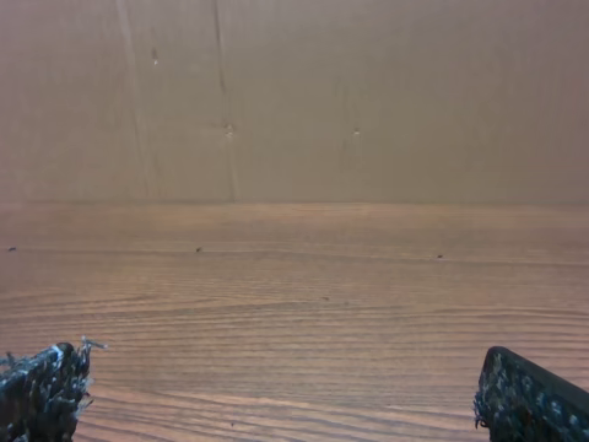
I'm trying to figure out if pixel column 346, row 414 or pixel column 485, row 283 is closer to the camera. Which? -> Pixel column 346, row 414
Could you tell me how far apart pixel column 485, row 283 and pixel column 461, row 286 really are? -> 0.03 m
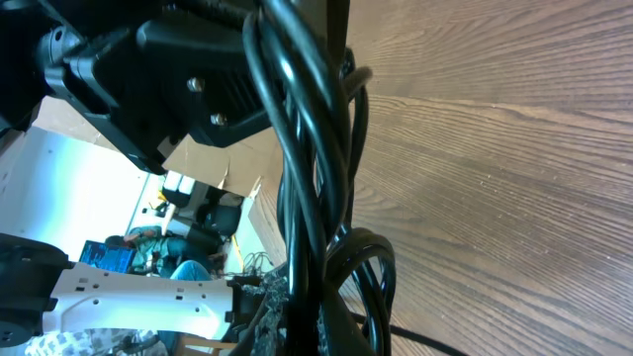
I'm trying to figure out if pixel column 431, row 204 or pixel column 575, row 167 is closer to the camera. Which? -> Pixel column 575, row 167
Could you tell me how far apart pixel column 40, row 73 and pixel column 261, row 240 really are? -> 0.70 m
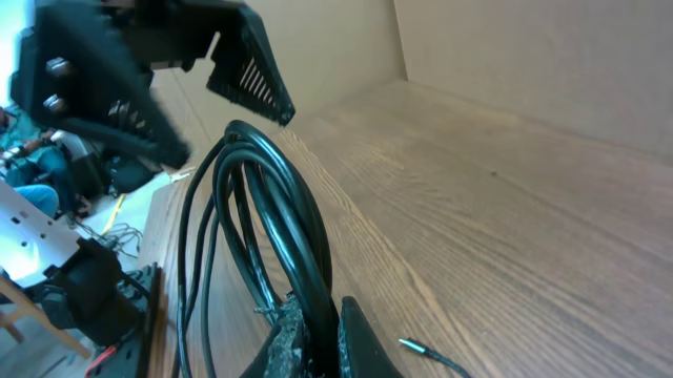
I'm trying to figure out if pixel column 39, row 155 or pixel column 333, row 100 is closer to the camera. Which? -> Pixel column 333, row 100
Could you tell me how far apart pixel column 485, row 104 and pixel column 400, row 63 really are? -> 0.39 m
